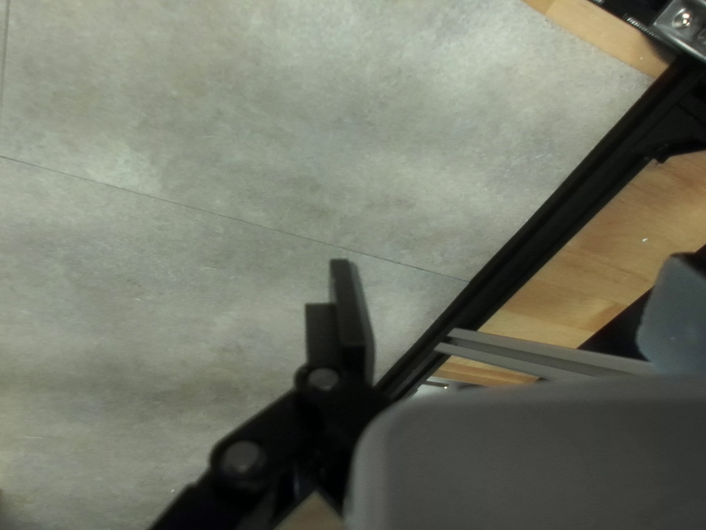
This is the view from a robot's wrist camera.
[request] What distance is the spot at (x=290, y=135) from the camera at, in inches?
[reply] 11.0 inches
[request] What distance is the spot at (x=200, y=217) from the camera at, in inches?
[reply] 12.0 inches
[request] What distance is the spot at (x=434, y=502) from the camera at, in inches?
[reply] 2.7 inches
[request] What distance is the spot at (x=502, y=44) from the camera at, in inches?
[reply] 10.5 inches
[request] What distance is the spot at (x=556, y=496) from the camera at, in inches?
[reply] 2.7 inches
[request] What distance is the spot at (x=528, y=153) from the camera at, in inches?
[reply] 12.5 inches
